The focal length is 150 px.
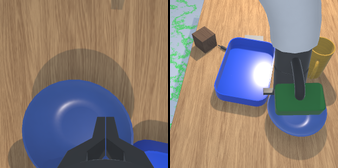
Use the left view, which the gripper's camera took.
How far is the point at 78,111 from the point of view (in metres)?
0.244

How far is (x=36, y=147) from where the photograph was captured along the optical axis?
0.237 meters

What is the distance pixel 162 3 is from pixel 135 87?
12.3 cm

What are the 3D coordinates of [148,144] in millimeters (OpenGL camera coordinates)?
(95, -90, -210)

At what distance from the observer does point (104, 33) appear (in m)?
0.230

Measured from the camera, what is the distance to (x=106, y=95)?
205mm

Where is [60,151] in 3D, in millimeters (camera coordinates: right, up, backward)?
(-37, -110, -249)

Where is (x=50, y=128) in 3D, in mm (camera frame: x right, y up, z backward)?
(-53, -73, -251)

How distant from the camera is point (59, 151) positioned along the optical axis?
0.813 feet

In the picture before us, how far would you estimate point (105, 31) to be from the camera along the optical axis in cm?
22.9

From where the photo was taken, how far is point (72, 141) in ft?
0.823

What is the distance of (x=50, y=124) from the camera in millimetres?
250

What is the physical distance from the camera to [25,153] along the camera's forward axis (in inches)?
10.86

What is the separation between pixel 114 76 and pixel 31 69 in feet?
0.442
